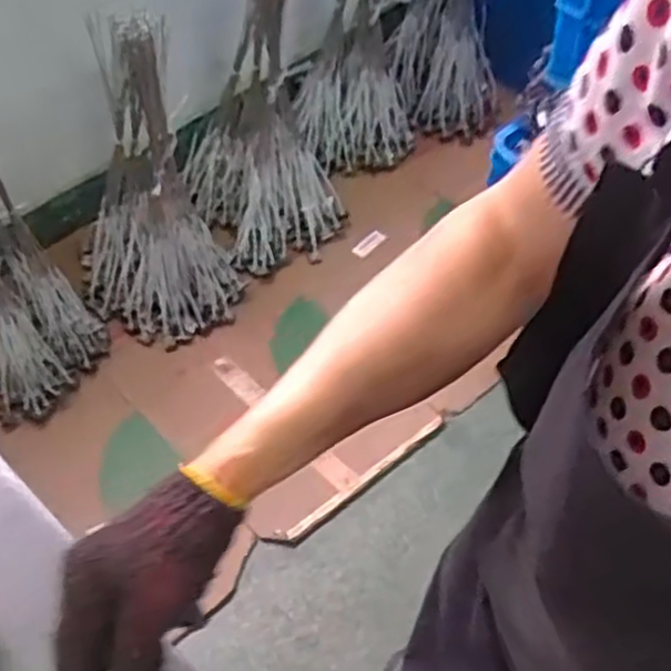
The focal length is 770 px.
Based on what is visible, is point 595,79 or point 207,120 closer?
point 595,79

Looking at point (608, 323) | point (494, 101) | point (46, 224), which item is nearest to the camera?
point (608, 323)

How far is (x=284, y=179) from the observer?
1.78 m

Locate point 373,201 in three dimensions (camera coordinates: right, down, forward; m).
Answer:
(0.074, -0.294, 1.902)

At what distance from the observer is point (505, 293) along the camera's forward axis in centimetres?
46.5

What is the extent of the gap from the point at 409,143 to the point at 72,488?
3.750ft

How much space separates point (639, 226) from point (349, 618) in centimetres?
114.4

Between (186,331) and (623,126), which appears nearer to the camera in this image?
(623,126)

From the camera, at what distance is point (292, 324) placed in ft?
5.65

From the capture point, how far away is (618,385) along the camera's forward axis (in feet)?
1.03

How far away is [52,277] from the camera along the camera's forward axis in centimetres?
154.0

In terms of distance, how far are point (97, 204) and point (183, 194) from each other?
196 mm

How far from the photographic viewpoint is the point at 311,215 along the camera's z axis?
1.80 metres

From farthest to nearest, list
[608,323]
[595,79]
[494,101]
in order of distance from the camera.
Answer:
[494,101] → [595,79] → [608,323]

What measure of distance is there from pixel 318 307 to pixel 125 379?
45.3cm

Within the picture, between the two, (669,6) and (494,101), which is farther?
(494,101)

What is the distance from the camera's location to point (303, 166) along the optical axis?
1.77 meters

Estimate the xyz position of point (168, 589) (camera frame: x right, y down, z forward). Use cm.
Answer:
(-9.2, 13.8, 39.8)

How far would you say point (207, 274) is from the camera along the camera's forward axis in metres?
1.71

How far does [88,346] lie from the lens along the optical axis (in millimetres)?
1615

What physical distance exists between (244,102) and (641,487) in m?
1.47

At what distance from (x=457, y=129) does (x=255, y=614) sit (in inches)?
50.50

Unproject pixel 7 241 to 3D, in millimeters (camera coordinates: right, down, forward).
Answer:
(-657, -185, 1534)
